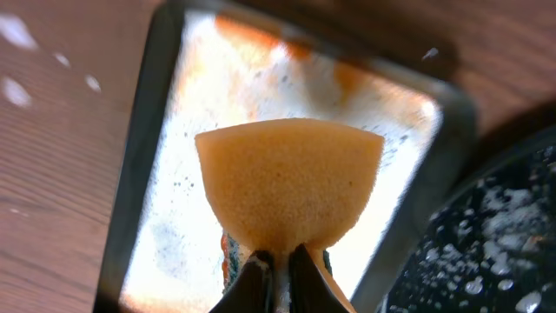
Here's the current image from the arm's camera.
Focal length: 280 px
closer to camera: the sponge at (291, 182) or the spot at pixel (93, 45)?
sponge at (291, 182)
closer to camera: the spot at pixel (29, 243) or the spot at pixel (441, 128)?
spot at pixel (441, 128)
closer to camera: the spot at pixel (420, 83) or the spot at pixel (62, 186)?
spot at pixel (420, 83)
